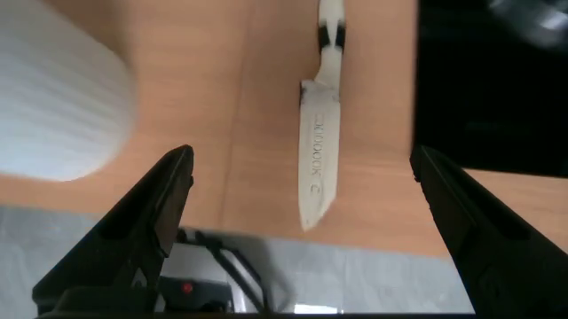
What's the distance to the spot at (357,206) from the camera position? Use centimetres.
32.2
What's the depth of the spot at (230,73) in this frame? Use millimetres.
361
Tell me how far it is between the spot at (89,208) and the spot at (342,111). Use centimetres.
32.2
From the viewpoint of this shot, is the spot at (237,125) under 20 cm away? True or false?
false
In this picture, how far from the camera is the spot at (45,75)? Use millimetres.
226
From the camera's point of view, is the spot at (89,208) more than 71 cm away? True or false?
false
